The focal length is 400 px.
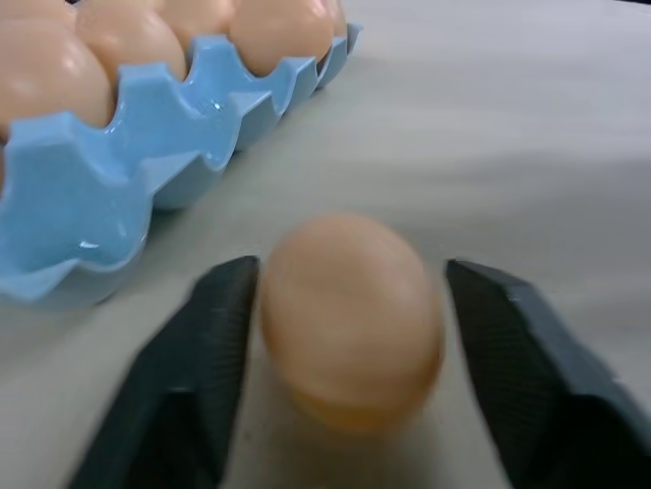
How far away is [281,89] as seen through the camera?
190 mm

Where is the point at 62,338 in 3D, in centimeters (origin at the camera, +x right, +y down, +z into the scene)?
(-6.8, 2.4, 10.4)

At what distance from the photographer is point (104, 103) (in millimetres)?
159

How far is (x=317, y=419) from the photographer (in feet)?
0.277

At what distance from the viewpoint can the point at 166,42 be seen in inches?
7.34

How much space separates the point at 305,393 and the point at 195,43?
18.3cm

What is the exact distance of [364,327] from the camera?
76mm

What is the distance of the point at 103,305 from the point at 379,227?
80 mm

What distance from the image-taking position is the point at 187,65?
20.3 cm

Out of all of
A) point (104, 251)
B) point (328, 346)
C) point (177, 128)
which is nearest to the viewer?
point (328, 346)

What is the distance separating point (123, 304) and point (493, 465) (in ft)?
0.324

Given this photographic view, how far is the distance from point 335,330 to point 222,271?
29mm

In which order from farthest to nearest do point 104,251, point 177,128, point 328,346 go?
1. point 177,128
2. point 104,251
3. point 328,346

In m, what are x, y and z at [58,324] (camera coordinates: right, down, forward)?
(-0.071, 0.021, 0.107)

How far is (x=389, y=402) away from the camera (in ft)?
0.256

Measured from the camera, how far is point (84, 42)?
173 mm

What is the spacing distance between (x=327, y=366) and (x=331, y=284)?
0.63 inches

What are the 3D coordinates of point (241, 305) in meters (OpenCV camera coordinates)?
(-0.017, 0.012, 0.083)

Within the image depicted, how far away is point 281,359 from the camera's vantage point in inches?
3.30

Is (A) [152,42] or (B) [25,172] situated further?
(A) [152,42]

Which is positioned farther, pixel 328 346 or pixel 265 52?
pixel 265 52

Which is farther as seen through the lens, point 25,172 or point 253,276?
point 25,172

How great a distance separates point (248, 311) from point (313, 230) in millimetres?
23
